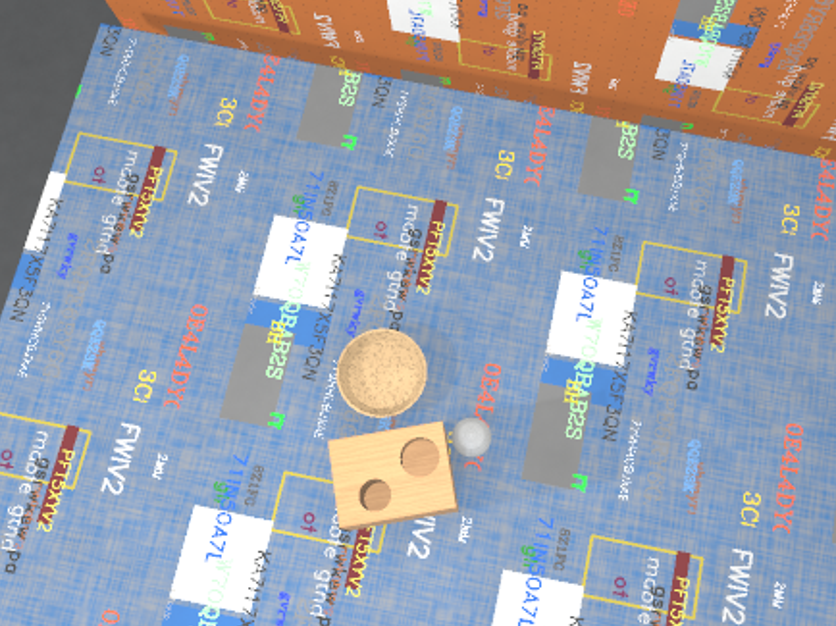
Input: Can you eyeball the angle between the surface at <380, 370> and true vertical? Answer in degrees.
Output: 90
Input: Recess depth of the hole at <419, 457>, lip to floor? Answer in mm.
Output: 21
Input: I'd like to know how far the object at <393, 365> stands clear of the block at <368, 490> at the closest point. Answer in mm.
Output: 23
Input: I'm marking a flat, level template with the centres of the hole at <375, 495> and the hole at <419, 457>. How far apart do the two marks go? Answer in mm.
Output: 59
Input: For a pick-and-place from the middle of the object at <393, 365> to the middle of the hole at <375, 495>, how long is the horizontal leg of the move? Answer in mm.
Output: 138
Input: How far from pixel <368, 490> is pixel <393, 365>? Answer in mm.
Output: 145
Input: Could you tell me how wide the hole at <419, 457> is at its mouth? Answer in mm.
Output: 41
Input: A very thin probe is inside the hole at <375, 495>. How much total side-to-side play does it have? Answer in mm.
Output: 33
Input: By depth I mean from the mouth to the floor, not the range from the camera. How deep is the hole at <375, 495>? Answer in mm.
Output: 42
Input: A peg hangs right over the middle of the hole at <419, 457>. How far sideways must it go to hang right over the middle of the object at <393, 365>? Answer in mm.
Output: 111
